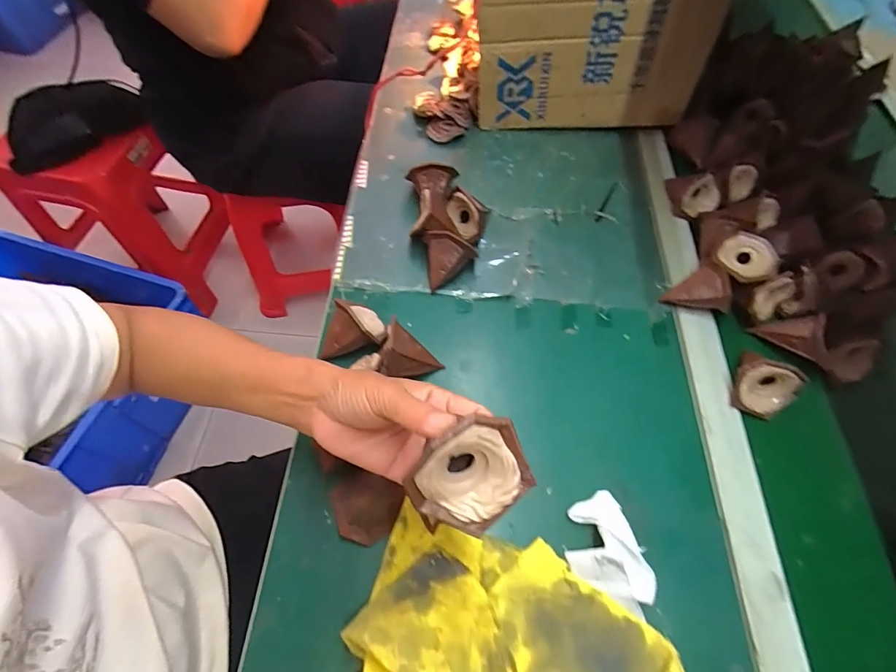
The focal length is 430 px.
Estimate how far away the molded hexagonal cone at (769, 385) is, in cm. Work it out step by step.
Edge pixels: (734, 376), (796, 397)
Real size ≈ 6.7 cm
Size in the image = √((796 − 734)² + (397 − 376)²) = 65 px
Distance from the camera = focal length × real size / size in the image = 430 × 6.7 / 65 = 44.3 cm
